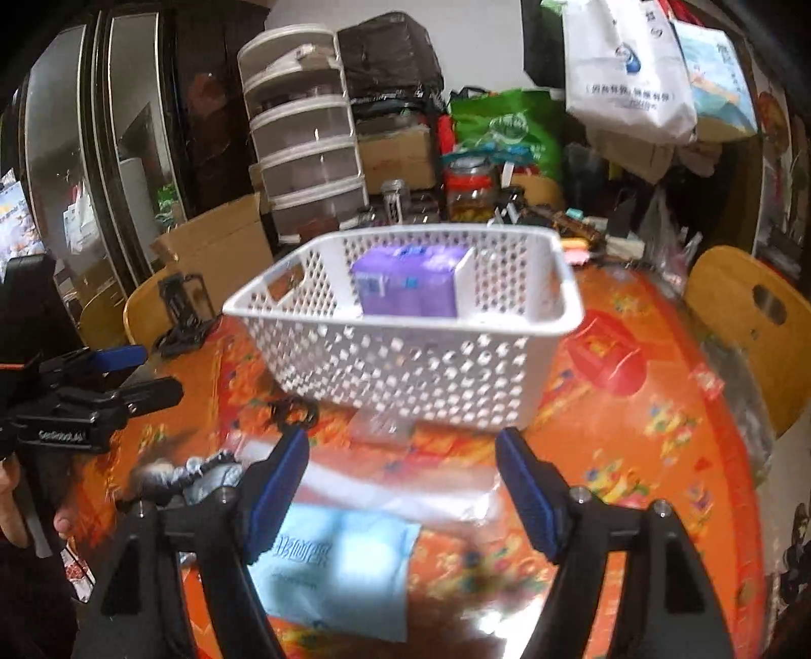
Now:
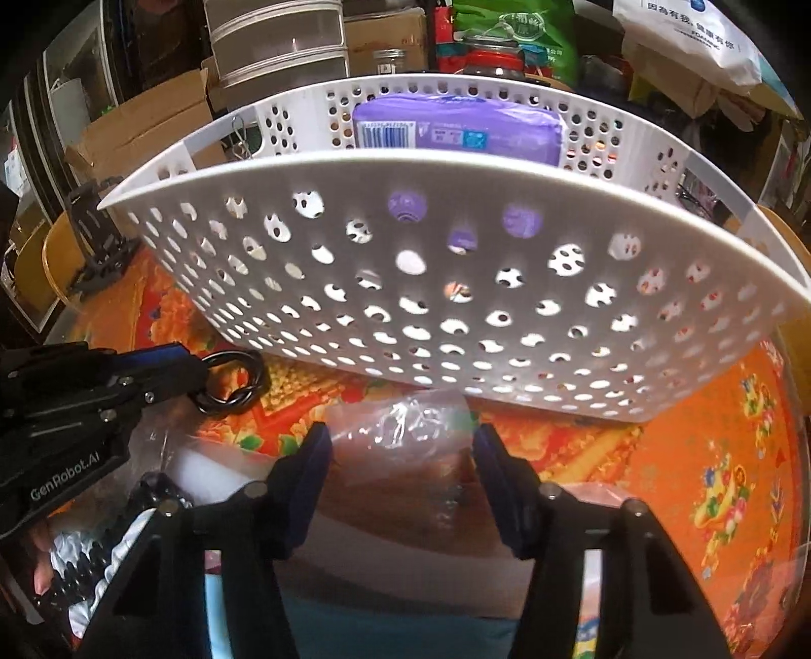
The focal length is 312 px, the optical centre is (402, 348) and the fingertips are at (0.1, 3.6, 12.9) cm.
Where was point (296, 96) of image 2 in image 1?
[324, 243]
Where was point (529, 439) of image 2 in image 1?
[442, 441]
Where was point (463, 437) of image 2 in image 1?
[405, 440]
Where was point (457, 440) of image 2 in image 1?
[402, 441]
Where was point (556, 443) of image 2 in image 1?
[459, 444]
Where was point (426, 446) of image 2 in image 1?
[383, 440]
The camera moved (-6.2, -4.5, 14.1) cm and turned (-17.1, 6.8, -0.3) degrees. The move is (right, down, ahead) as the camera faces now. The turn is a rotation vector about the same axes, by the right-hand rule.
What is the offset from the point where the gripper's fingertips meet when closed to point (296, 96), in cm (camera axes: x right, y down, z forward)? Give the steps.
In image 1: (324, 243)
Lens distortion: too large to triangulate
Depth ≈ 18.4 cm
Right of the camera ≈ -8.8 cm
Down from the camera ≈ -20.8 cm
From the fingertips = (right, down, depth) − fingertips = (-8.8, -20.8, 18.4) − (0.1, 3.6, 12.9) = (-8.9, -24.4, 5.5) cm
Between the fingers? no
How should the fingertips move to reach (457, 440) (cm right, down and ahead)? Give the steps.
In image 1: (402, 441)
Lens distortion: small
Without the rotation = (402, 441) rotated by (17.1, -6.8, 0.3) degrees = (365, 345)
Shift in y = 345 − 440 = -95 px
Pixels from centre = 345 − 348 = -3 px
Depth = (focal length × move down − pixels from centre × move ahead) / shift = (312 × (-4.5) − (-3) × 14.1) / (-95) = (-1404 − (-42.3)) / (-95) = -1361.7 / (-95) = 14.3 cm
Right of the camera ≈ 2.6 cm
Down from the camera ≈ 4.4 cm
From the fingertips = (right, down, depth) − fingertips = (2.6, 4.4, 14.3) − (0.1, 3.6, 12.9) = (2.5, 0.8, 1.4) cm
Between the fingers? maybe
